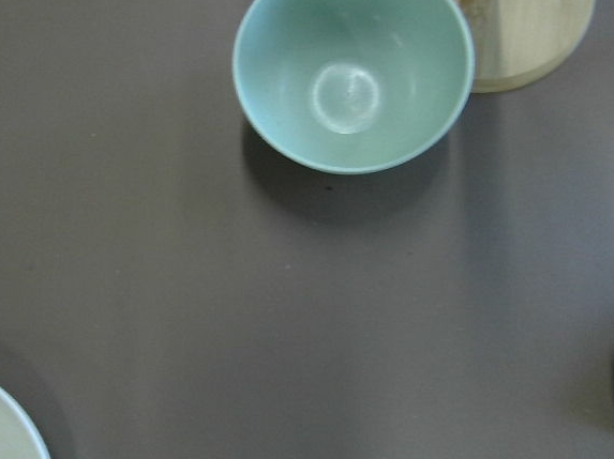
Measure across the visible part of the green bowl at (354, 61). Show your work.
Physical size ≈ 13.5 cm
Edges: (247, 11), (457, 116)
Size in pixels = sqrt((457 - 247)^2 + (116 - 11)^2) = 235 px
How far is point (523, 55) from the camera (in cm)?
31.9
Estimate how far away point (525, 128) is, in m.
0.319
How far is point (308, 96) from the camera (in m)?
0.325
